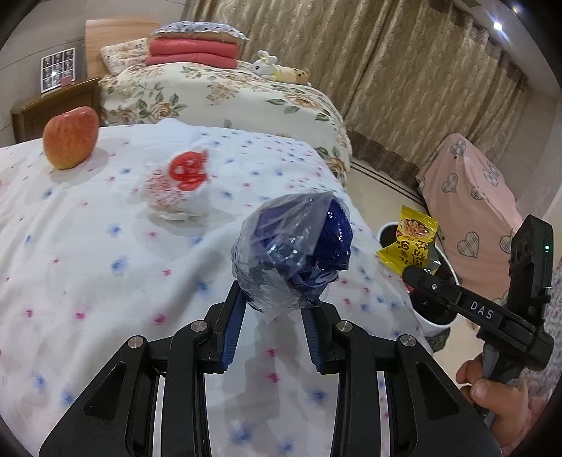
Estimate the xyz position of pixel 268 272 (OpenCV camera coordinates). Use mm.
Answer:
(-1, 14, 74)

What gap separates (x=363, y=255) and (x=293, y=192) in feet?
0.358

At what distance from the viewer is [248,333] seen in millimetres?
135

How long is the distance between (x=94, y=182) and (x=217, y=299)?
20.1 centimetres

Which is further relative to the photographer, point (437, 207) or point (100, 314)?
point (437, 207)

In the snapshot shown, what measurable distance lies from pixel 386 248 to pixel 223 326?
180 millimetres

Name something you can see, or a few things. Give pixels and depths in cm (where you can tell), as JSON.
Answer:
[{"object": "crumpled blue plastic wrapper", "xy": [295, 251], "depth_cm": 6.7}, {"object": "spotted white blanket", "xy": [105, 253], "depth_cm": 13.8}, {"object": "pink heart-print cover", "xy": [471, 196]}, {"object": "apple", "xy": [70, 137]}, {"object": "floral bed", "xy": [218, 94], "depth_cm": 78.1}]

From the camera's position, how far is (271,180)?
0.875 ft

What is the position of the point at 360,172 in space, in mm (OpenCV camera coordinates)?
(770, -501, 1693)

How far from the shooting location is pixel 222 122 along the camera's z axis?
82.4 centimetres

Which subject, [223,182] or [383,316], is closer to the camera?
[383,316]

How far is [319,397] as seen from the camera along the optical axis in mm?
110

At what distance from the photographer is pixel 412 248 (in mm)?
171

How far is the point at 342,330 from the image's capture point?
0.073 meters

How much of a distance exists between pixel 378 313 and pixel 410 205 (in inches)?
71.83

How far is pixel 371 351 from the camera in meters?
0.060

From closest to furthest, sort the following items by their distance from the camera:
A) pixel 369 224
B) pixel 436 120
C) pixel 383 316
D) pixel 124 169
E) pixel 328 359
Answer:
pixel 328 359 < pixel 383 316 < pixel 124 169 < pixel 369 224 < pixel 436 120

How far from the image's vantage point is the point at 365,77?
1.365 metres
